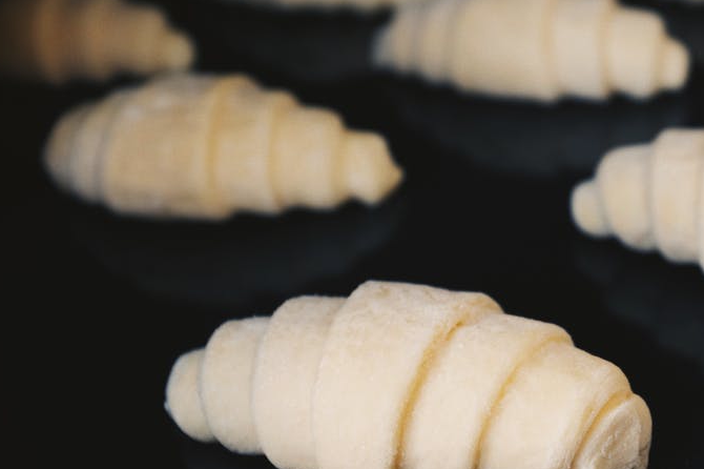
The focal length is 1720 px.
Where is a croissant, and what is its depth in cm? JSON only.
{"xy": [412, 395], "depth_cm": 38.2}
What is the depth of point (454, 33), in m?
0.579
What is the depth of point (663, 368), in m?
0.436
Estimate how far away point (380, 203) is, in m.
0.513
